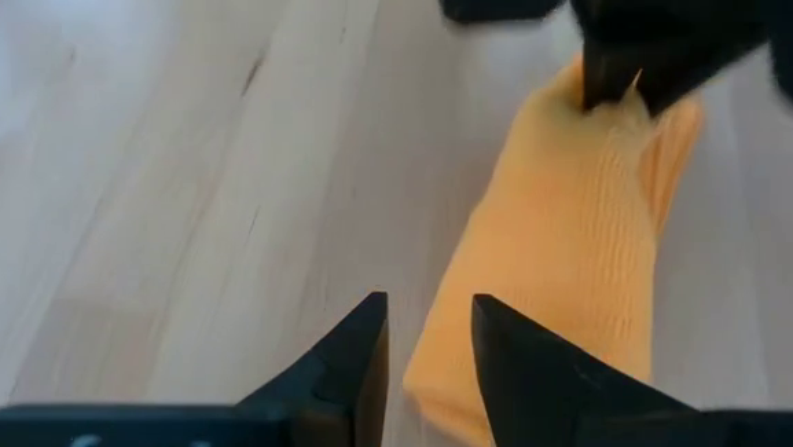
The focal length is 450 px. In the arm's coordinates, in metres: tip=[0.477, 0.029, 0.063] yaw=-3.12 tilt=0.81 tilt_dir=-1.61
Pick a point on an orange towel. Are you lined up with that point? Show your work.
Orange towel: pixel (560, 241)
Going straight down, the gripper lands at: (397, 372)
Offset right in the picture ≈ 0.058 m
Offset up in the picture ≈ 0.044 m
Picture right, in the arm's axes = (cos(yaw), sin(yaw)) = (cos(-3.12), sin(-3.12)) = (-1.000, -0.022)
Picture up, in the arm's axes = (-sin(yaw), cos(yaw)) = (0.022, -1.000)
Move = offset right × picture right + offset up × picture up = 0.058 × (-1.000, -0.022) + 0.044 × (0.022, -1.000) = (-0.057, -0.045) m
Goal = tip + move = (0.477, 0.029) + (-0.057, -0.045) = (0.420, -0.016) m
Distance to move = √((-0.057)² + (-0.045)²) = 0.073 m
Lined up (within 0.02 m)? 0.073 ≥ 0.02, so no
